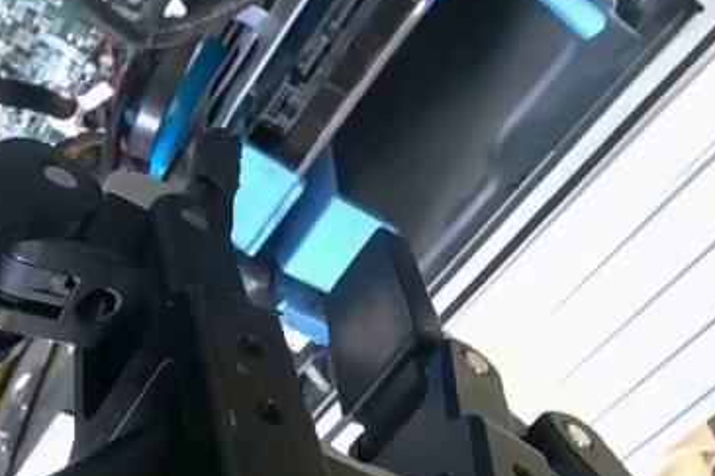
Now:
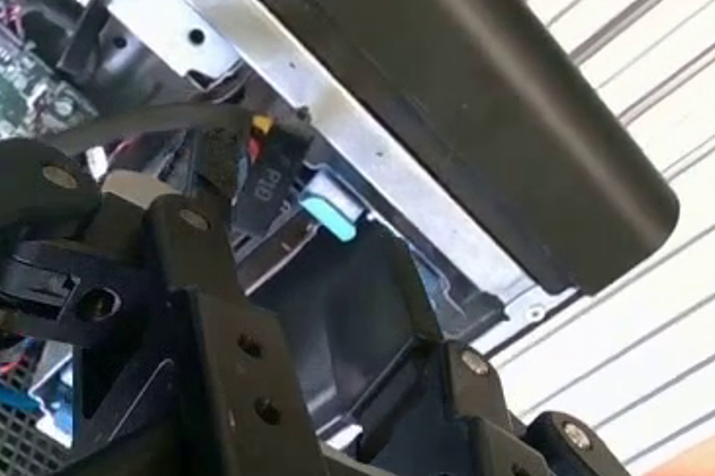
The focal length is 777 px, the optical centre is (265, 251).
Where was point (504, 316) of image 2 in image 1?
[696, 7]
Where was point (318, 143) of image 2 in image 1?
out of view
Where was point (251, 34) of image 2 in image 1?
out of view
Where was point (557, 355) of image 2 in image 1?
out of view
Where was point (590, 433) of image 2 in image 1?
on the gripper
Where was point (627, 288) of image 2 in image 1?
out of view
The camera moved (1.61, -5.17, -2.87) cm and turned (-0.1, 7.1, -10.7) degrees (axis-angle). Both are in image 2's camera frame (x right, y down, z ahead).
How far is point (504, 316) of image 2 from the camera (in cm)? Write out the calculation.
In image 1: (696, 7)
Lens distortion: small
Without the rotation = (696, 7) rotated by (0.1, -7.1, 10.7) degrees = (613, 91)
Parallax in y = 91 − 316 = -225 px
Pixels from centre = 91 − 251 = -160 px
Depth = (focal length × move down − pixels from centre × move ahead) ÷ parallax = (777 × (-5.17) − (-160) × (-2.87)) ÷ (-225) = (-4017.09 − 459.2) ÷ (-225) = -4476.29 ÷ (-225) = 19.9 cm
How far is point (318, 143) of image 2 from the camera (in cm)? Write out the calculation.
In image 1: out of view, so can't triangulate
Depth by eye ≈ 19.0 cm
